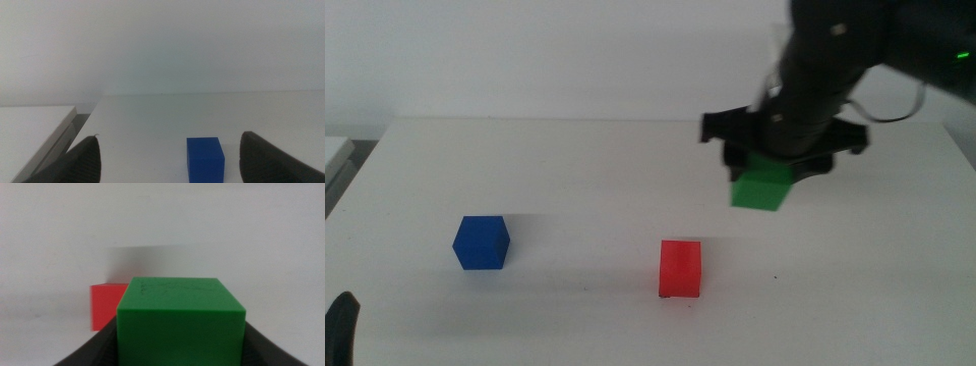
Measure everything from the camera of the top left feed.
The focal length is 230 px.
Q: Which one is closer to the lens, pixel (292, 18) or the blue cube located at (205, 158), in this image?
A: The blue cube located at (205, 158) is closer.
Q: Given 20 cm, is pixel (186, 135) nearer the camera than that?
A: no
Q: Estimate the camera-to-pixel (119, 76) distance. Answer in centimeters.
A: Roughly 63.2 cm from the viewpoint.
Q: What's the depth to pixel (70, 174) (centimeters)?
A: Close to 8.7 cm.
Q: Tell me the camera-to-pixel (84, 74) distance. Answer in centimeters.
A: About 63.5 cm.
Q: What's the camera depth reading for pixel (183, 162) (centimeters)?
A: About 39.3 cm from the camera.
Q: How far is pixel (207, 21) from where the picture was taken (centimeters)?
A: Around 56.3 cm.
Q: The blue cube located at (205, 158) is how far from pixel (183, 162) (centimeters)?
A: They're about 8.6 cm apart.
